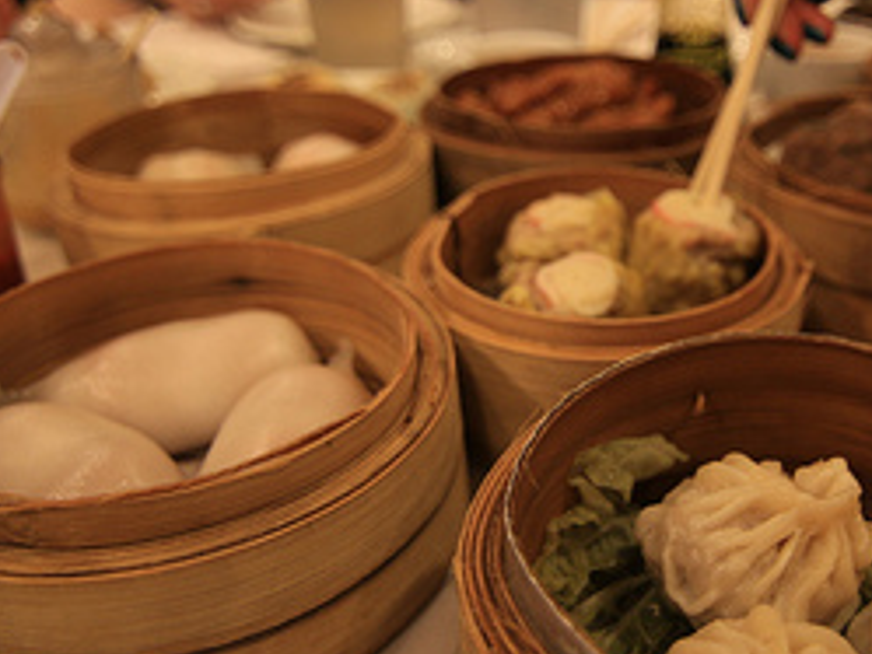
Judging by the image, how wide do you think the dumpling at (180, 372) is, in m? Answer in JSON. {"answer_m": 0.038}
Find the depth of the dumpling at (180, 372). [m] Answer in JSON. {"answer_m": 0.342}
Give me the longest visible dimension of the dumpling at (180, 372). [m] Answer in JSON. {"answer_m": 0.085}
